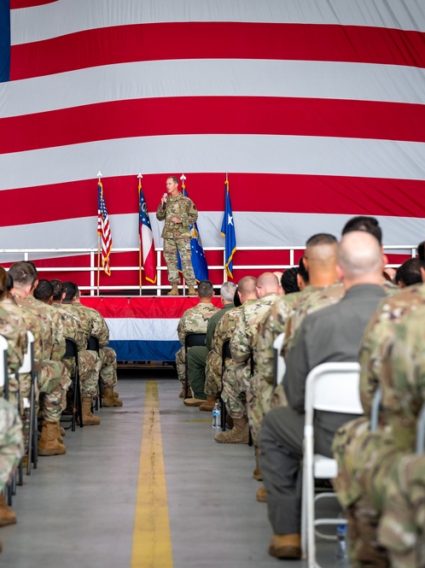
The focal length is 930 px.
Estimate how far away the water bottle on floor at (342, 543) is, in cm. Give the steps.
Edges: (342, 524), (342, 567)
True size ≈ 16.9 cm
Size in pixels = 567 - 524 = 43 px
Depth = focal length × true size / size in pixels = 930 × 16.9 / 43 = 365.5 cm
